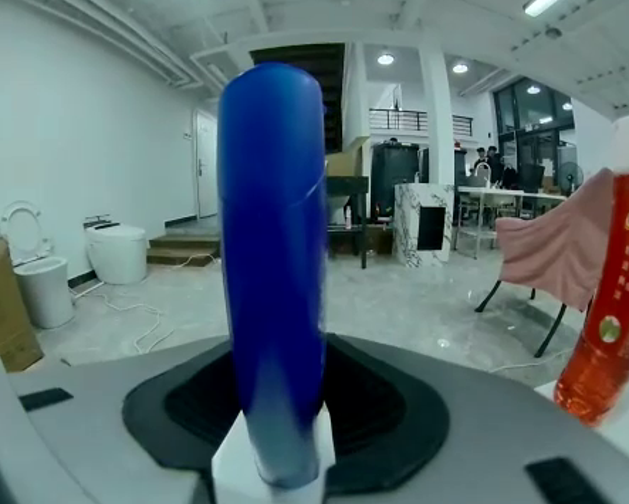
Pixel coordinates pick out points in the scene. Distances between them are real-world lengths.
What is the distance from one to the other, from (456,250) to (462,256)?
0.239m

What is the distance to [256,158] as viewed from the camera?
0.180ft

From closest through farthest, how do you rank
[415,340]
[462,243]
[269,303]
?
[269,303], [415,340], [462,243]

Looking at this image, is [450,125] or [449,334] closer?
[449,334]

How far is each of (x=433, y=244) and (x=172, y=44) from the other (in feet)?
13.523

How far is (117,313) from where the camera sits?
1096 mm

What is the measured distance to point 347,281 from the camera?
1.810 m

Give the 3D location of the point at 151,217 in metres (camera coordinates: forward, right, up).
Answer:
(2.351, -2.179, 0.415)

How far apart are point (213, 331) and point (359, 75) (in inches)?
123.55

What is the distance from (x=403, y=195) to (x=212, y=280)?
6.648ft

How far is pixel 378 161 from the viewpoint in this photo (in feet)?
8.235

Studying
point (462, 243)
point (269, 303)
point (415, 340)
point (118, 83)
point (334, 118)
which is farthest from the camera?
point (334, 118)

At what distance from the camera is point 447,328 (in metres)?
1.164

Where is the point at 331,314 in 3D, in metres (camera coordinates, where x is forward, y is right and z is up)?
(1.346, 0.111, -0.394)

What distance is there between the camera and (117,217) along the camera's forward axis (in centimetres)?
177.1

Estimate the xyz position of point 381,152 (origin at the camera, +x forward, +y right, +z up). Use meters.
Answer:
(2.442, 0.850, 1.202)

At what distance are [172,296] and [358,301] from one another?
1.382 meters

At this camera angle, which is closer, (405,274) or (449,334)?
(449,334)

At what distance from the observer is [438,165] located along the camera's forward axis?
2.249 m

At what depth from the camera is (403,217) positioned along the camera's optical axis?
7.010ft

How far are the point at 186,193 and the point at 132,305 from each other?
2.571m

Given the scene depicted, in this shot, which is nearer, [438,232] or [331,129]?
[438,232]

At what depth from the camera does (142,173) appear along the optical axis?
2.088 m
